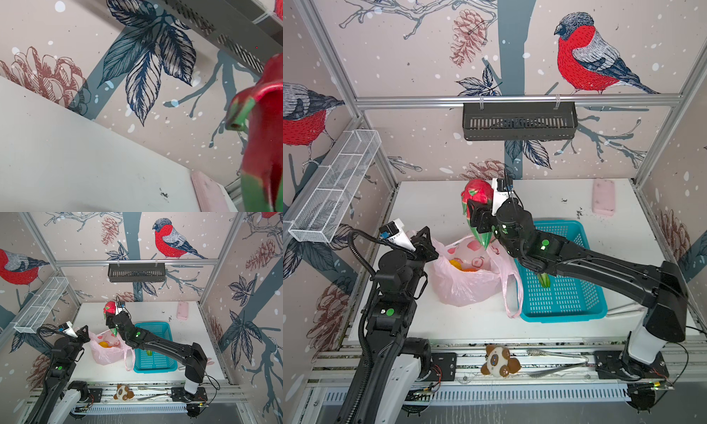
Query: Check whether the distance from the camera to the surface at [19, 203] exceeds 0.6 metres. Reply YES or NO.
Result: NO
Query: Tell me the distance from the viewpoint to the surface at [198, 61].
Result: 0.731 metres
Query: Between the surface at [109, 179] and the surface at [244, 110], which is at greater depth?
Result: the surface at [109, 179]
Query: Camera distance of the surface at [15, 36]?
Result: 0.531 metres
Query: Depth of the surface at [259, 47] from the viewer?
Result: 0.525 metres
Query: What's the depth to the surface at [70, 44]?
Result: 0.591 metres
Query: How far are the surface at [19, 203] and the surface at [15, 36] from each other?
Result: 0.333 metres
